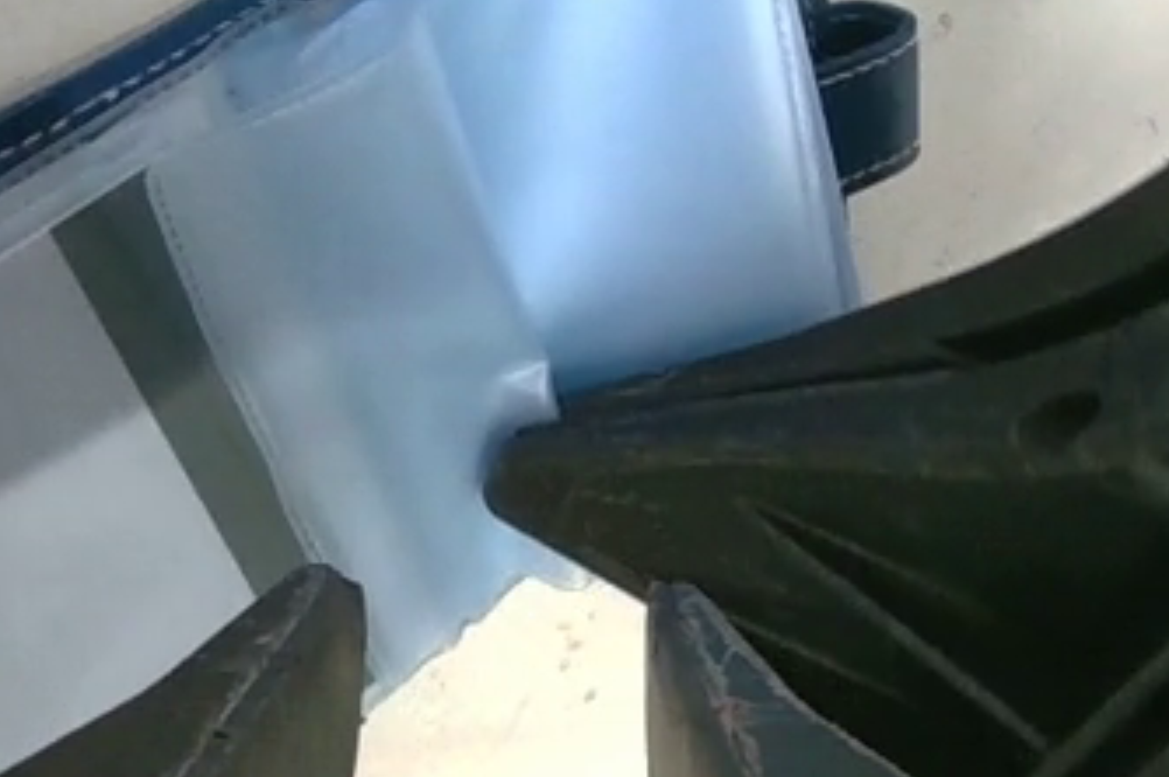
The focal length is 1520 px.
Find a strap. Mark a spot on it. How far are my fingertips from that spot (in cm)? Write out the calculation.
Where the fingertips would meet: at (495, 608), depth ≈ 14.9 cm
Strap: at (859, 33), depth ≈ 21.3 cm
Ahead = object depth - fingertip depth = 21.3 - 14.9 = 6.4 cm
Right of the fingertips ≈ 4.9 cm
Down from the fingertips ≈ -7.4 cm
Straight-line distance = √(ahead² + right² + down²) = √(6.4² + 4.9² + (-7.4)²) = 10.9 cm
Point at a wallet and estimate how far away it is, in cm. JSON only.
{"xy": [138, 362], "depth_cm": 17.6}
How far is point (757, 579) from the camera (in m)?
0.190
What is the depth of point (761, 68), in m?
0.193
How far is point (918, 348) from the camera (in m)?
0.182
